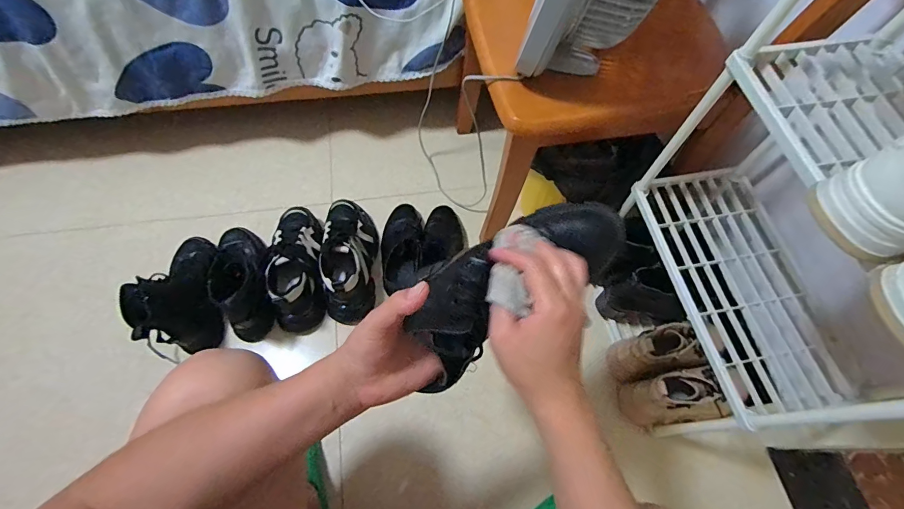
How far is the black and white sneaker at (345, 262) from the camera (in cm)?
85.5
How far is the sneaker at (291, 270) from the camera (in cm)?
84.1
